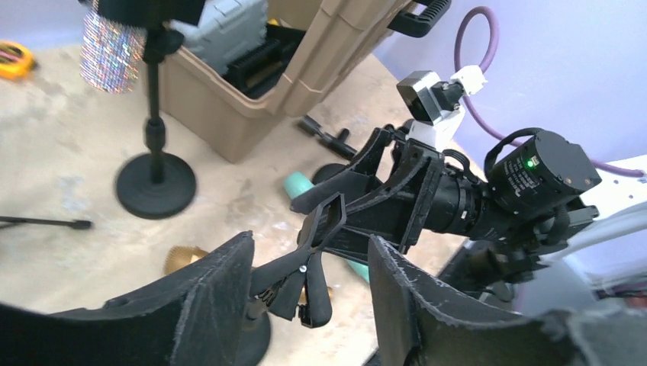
In this wrist-camera image, is the tan case located at 232,120 farther from the camera than the glittery microphone or closer to it? Answer in JSON.
Answer: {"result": "farther"}
Which is it in the photo: is the glittery microphone to the left or to the right of the tan case located at 232,120? Answer in JSON.
Answer: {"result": "left"}
Image question: is the tan case located at 232,120 up or down from the glittery microphone? Answer in JSON.
Answer: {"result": "down"}
